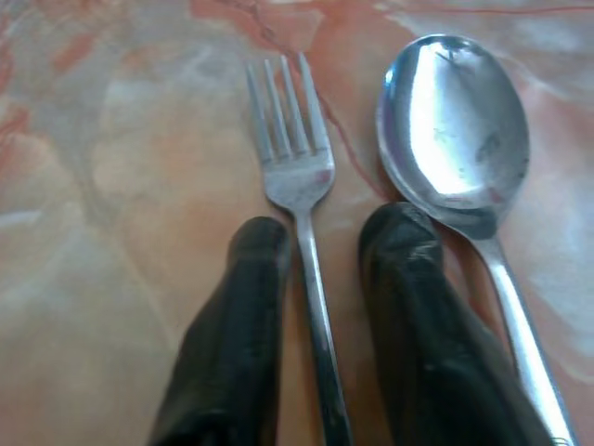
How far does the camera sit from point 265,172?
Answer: roughly 0.125 meters
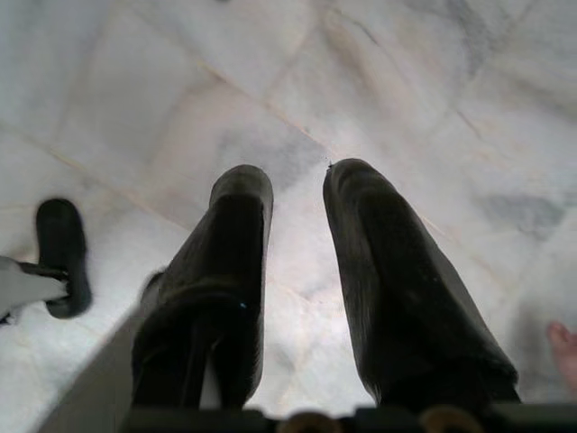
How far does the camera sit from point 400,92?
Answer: roughly 0.655 meters
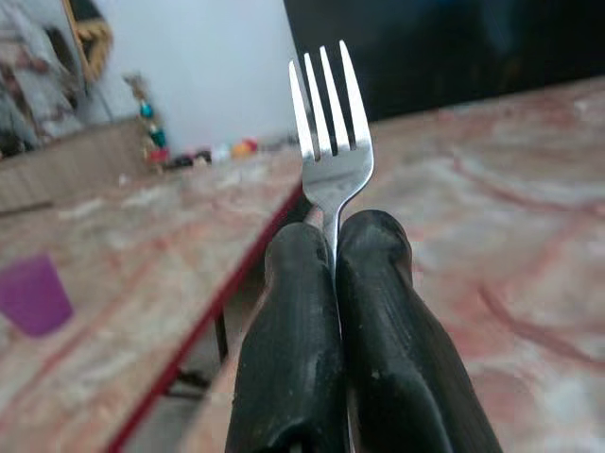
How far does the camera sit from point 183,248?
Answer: roughly 0.563 meters
